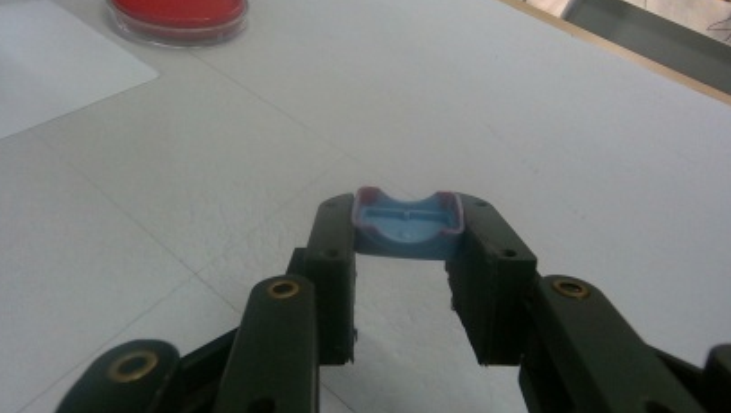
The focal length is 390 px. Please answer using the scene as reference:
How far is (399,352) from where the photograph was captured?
5.38 inches

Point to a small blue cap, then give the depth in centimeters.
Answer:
[405,225], 8.2 centimeters

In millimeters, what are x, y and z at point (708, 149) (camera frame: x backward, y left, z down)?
(-276, -245, -41)

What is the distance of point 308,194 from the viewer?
17.4 centimetres

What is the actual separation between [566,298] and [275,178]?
0.456ft

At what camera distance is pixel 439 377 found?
5.28 inches

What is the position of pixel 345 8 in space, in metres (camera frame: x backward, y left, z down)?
(-0.304, 0.016, -0.156)

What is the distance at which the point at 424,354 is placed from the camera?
13.8 centimetres

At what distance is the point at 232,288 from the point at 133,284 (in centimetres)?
3.2

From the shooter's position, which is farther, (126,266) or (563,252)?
(563,252)

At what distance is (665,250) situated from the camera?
199 millimetres

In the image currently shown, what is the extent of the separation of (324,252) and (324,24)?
0.256 m

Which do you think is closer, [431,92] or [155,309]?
[155,309]

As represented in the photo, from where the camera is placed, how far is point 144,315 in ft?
0.419

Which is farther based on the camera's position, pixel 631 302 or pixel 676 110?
pixel 676 110

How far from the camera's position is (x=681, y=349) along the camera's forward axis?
0.162 meters

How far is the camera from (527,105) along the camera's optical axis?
26.4 cm

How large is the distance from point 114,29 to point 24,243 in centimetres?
14.8
